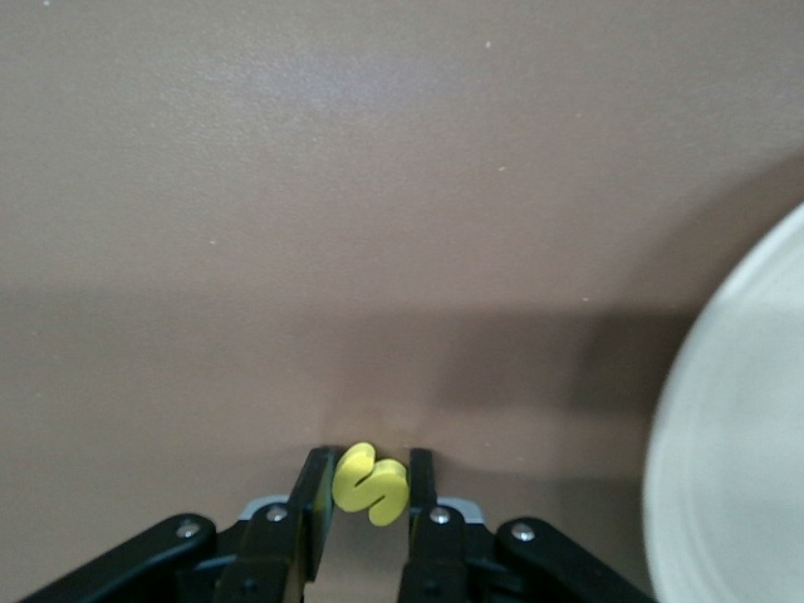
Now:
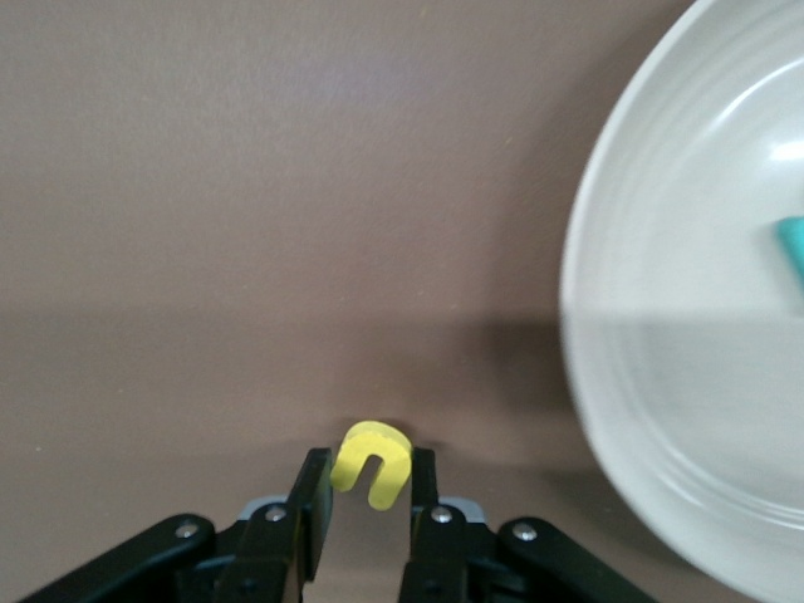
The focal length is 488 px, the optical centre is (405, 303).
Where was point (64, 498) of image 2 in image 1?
out of view
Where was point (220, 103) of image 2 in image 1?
[288, 249]
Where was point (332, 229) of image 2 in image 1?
[398, 377]
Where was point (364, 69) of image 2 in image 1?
[438, 222]
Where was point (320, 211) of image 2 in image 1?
[387, 359]
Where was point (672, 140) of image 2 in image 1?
[760, 311]
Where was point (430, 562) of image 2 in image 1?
on the gripper
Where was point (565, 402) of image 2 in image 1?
[632, 559]
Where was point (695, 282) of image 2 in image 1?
[778, 451]
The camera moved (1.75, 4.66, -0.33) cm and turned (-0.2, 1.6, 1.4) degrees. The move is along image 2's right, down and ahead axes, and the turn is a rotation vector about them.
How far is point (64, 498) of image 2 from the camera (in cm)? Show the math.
In image 1: out of view, so can't triangulate
Depth ≈ 17.9 cm
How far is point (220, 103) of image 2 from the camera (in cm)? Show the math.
In image 1: (288, 249)
Lens distortion: small
Corrected for the turn = (288, 249) rotated by (0.2, -1.6, -1.4) degrees = (272, 250)
Disparity in y = 250 - 103 = 147 px
Pixels from centre = 250 - 303 = -53 px
Depth = (focal length × move down - pixels from centre × move ahead) / disparity = (488 × 4.66 - (-53) × (-0.33)) / 147 = (2274.08 - 17.49) / 147 = 2256.59 / 147 = 15.4 cm
